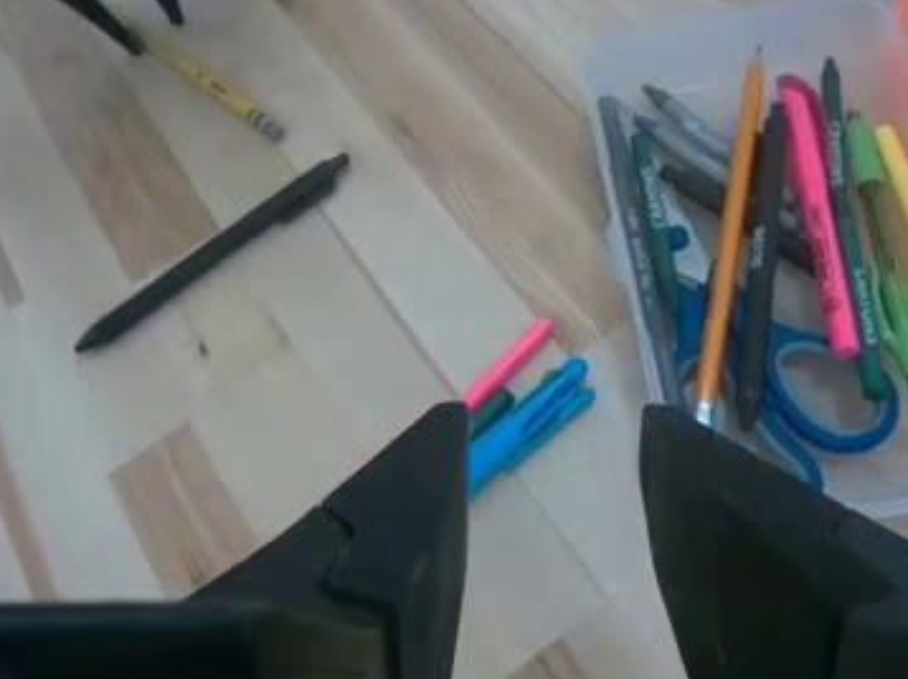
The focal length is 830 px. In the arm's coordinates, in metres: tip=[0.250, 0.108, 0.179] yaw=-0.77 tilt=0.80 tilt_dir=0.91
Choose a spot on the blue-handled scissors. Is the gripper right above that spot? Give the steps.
Blue-handled scissors: at (792, 429)
Where the gripper would land: (568, 585)
Gap right in the image ≈ 0.082 m
Gap up in the image ≈ 0.050 m
Image right, in the arm's axes = (cos(yaw), sin(yaw)) = (cos(-0.77), sin(-0.77)) = (0.718, -0.696)
Image up, in the arm's axes = (-sin(yaw), cos(yaw)) = (0.696, 0.718)
Move = gap right × image right + gap up × image up = 0.082 × (0.718, -0.696) + 0.050 × (0.696, 0.718) = (0.094, -0.021) m
Target = tip + move = (0.250, 0.108) + (0.094, -0.021) = (0.344, 0.087) m
Distance to move = √(0.094² + (-0.021)²) = 0.096 m
Lined up (within 0.02 m)? 0.096 ≥ 0.02, so no
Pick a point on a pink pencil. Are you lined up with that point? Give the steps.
Pink pencil: at (797, 95)
Where the gripper would land: (568, 585)
Gap right in the image ≈ 0.106 m
Gap up in the image ≈ 0.196 m
Image right, in the arm's axes = (cos(yaw), sin(yaw)) = (cos(-0.77), sin(-0.77)) = (0.718, -0.696)
Image up, in the arm's axes = (-sin(yaw), cos(yaw)) = (0.696, 0.718)
Move = gap right × image right + gap up × image up = 0.106 × (0.718, -0.696) + 0.196 × (0.696, 0.718) = (0.213, 0.067) m
Target = tip + move = (0.250, 0.108) + (0.213, 0.067) = (0.463, 0.175) m
Distance to move = √(0.213² + 0.067²) = 0.223 m
Lined up (within 0.02 m)? 0.223 ≥ 0.02, so no
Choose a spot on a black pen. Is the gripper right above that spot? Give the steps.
Black pen: at (313, 186)
Where the gripper would land: (568, 585)
Gap right in the image ≈ -0.108 m
Gap up in the image ≈ 0.172 m
Image right, in the arm's axes = (cos(yaw), sin(yaw)) = (cos(-0.77), sin(-0.77)) = (0.718, -0.696)
Image up, in the arm's axes = (-sin(yaw), cos(yaw)) = (0.696, 0.718)
Move = gap right × image right + gap up × image up = -0.108 × (0.718, -0.696) + 0.172 × (0.696, 0.718) = (0.042, 0.199) m
Target = tip + move = (0.250, 0.108) + (0.042, 0.199) = (0.292, 0.307) m
Distance to move = √(0.042² + 0.199²) = 0.203 m
Lined up (within 0.02 m)? 0.203 ≥ 0.02, so no
